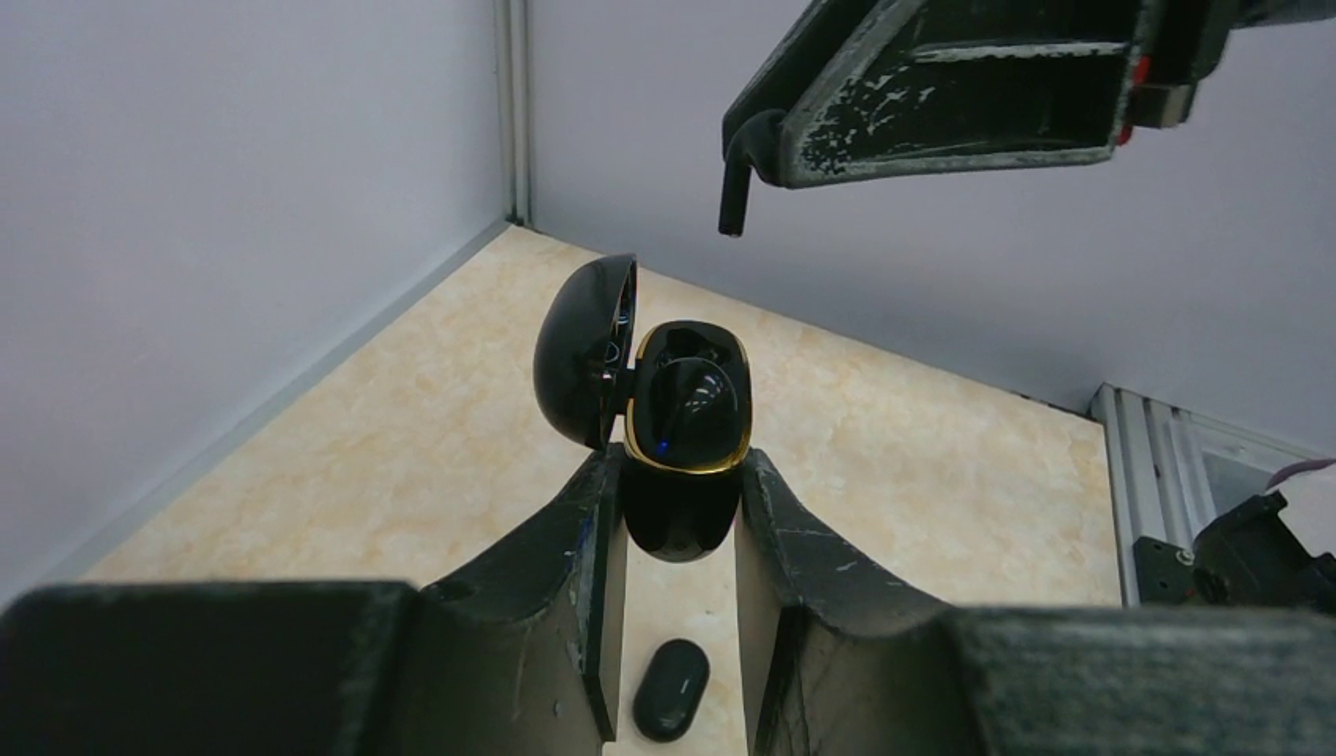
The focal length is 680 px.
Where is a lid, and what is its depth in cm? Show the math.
Position in the image: (582, 353)
Opposite edges: (537, 345), (629, 353)
Size in the image = sqrt((629 - 537)**2 + (353 - 345)**2) = 92 px
Physical size ~ 1.7 cm
Distance from the camera = focal length * physical size / size in the image = 680 * 1.7 / 92 = 12.6 cm
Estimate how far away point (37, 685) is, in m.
0.031
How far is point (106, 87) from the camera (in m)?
0.409
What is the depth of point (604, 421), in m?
0.115
